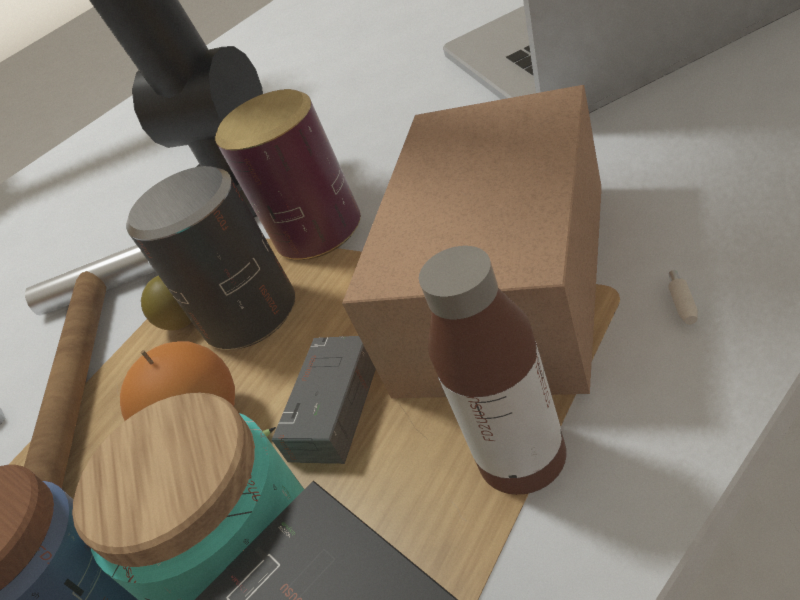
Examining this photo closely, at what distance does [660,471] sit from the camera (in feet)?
1.141

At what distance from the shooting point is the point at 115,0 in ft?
1.707

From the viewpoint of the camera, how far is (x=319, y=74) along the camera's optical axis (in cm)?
82.7

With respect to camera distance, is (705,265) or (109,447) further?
(705,265)

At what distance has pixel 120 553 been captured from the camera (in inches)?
11.58

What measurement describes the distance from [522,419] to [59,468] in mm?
308

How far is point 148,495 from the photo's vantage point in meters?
0.310

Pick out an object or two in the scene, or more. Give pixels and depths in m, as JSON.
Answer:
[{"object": "bottle", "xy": [491, 372], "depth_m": 0.302}]

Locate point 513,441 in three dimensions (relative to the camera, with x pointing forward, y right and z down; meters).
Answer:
(0.332, 0.052, 0.064)

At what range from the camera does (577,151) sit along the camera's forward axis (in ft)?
1.358

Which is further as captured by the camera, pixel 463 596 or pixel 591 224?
pixel 591 224

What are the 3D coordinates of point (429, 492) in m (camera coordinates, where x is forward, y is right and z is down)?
(0.379, 0.015, 0.100)

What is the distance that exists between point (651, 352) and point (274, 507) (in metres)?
0.217

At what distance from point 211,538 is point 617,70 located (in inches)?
18.04

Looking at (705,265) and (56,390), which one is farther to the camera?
(56,390)

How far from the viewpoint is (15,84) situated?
3.792 metres

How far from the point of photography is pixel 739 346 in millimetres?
384

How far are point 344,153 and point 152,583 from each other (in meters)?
0.452
